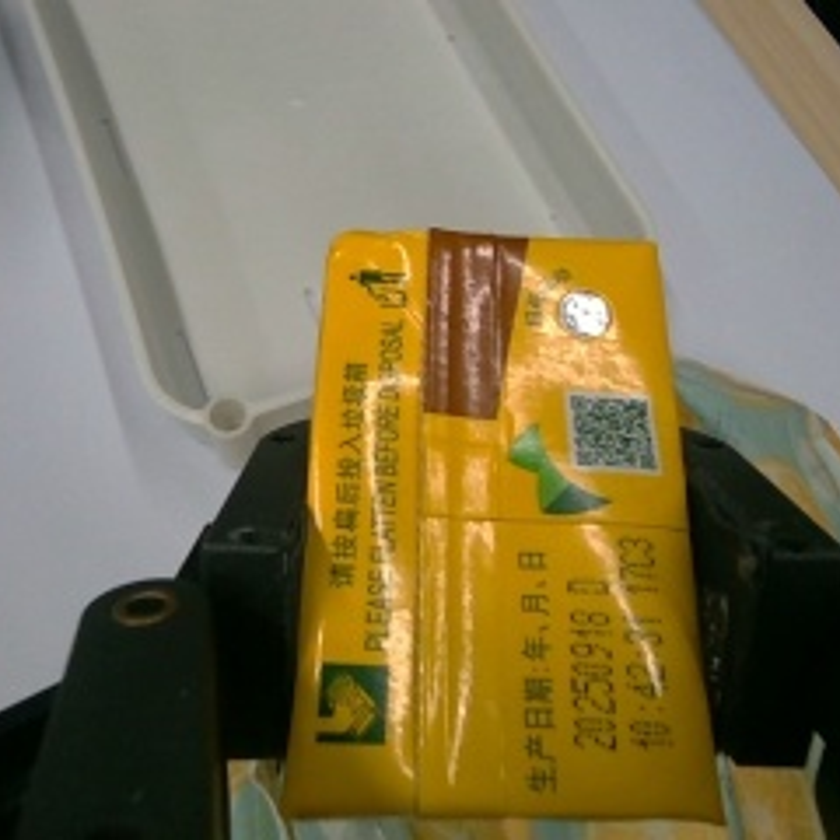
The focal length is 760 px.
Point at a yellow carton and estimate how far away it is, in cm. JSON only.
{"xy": [502, 701], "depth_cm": 6.6}
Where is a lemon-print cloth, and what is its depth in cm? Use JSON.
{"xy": [782, 435], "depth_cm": 25.6}
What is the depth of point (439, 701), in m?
0.07
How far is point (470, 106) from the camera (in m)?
0.36
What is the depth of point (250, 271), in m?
0.32
